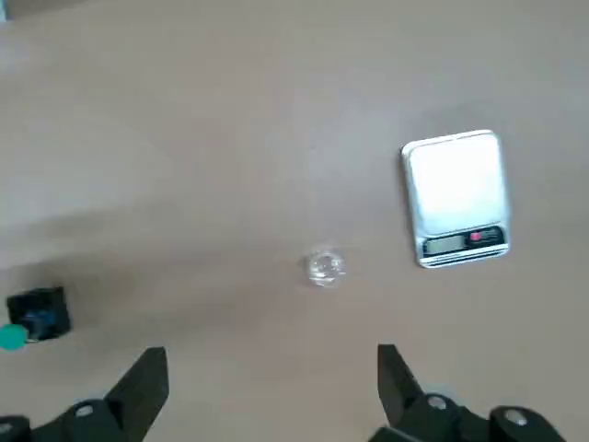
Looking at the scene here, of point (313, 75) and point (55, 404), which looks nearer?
point (313, 75)

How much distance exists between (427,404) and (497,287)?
0.582m

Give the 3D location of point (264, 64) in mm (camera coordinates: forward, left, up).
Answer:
(555, 49, 247)

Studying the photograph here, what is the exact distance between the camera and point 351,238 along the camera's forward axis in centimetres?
58.1

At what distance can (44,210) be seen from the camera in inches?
22.44

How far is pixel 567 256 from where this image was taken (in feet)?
1.926

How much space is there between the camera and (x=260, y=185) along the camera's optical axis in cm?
57.1

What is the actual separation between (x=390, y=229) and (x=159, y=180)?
0.381 m

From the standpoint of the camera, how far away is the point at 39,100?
0.555 m

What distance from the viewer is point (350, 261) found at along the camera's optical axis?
584 millimetres

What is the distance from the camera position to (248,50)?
553 mm

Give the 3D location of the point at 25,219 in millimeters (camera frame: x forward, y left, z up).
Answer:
(571, 437, 5)

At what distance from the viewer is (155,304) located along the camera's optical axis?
58.5 cm

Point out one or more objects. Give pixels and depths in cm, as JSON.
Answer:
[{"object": "cup", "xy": [325, 267], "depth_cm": 58.4}]

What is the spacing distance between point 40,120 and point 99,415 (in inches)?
24.42

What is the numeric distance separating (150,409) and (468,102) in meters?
0.605

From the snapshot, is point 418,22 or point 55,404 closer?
point 418,22
